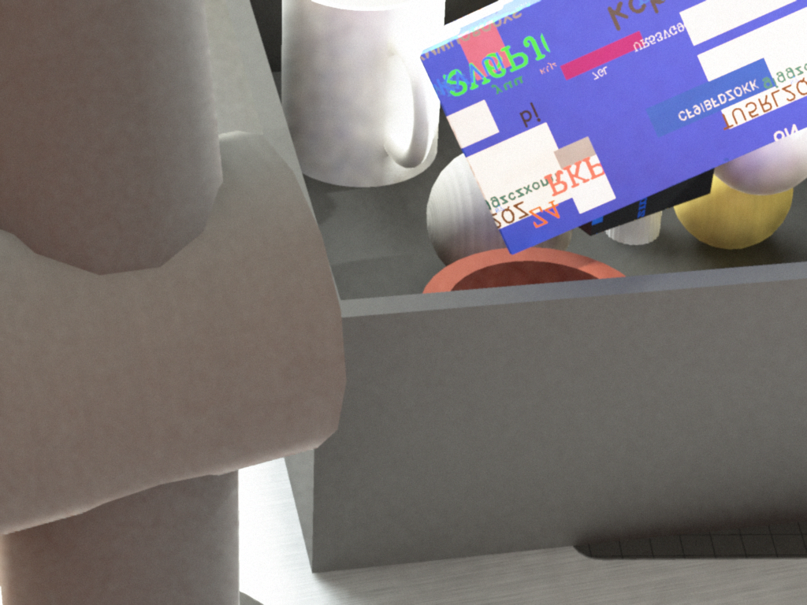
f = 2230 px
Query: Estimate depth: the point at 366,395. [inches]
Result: 32.1
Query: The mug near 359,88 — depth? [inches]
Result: 41.6
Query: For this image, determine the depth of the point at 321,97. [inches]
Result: 41.9
